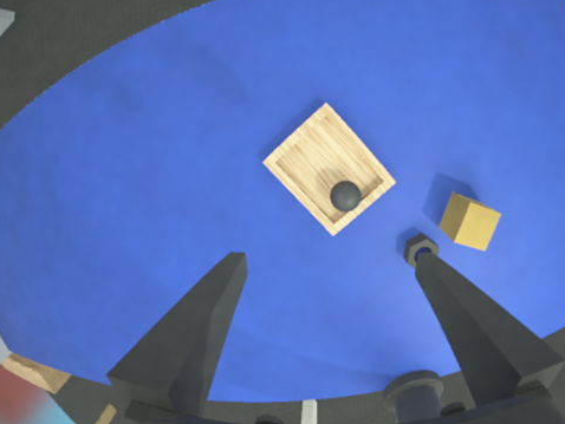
[INFO] depth of the spot at 310,300: 305 millimetres
[INFO] sensor-to-cube at 468,222 distance: 216 millimetres
[INFO] real distance the cube at 468,222 to the ball at 345,196: 117 millimetres
[INFO] distance between the tray at 325,164 and the nut at 415,245: 117 millimetres
[INFO] the ball at 345,196 depth (from camera): 233 millimetres
[INFO] lens-to-tray at 325,164 distance: 255 millimetres
[INFO] est. distance the spot at 310,300 to the spot at 538,280: 311 millimetres
